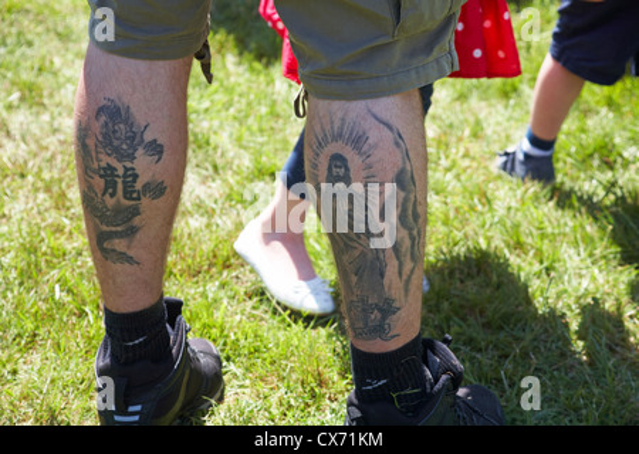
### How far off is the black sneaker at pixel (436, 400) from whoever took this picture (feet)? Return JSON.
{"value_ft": 3.8}

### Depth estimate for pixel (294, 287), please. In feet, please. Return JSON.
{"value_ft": 5.0}

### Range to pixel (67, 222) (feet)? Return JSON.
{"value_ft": 5.4}

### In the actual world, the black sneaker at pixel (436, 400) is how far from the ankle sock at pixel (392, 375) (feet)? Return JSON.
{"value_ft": 0.2}

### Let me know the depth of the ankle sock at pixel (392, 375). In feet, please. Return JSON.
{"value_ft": 3.8}

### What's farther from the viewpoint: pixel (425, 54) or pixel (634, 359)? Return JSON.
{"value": "pixel (634, 359)"}

